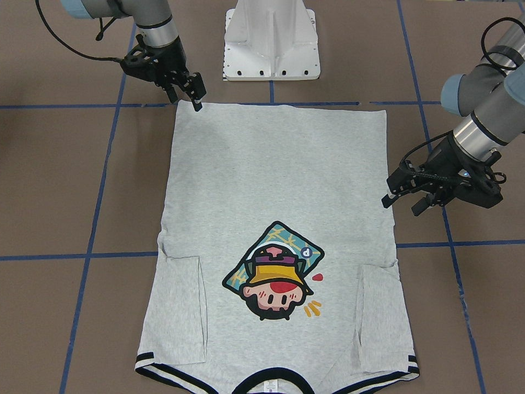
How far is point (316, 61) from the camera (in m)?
1.06
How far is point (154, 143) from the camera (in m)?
0.93
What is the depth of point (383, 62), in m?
1.07
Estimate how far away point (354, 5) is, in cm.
117.3
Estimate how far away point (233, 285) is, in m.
0.80
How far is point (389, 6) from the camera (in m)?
1.18
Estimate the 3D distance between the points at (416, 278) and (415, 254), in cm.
5.6
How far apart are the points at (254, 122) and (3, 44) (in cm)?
74.4
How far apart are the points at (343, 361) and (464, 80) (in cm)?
58.9
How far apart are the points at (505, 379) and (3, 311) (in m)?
1.01
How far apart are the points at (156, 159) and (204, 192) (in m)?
0.15
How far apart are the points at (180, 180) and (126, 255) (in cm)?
20.4
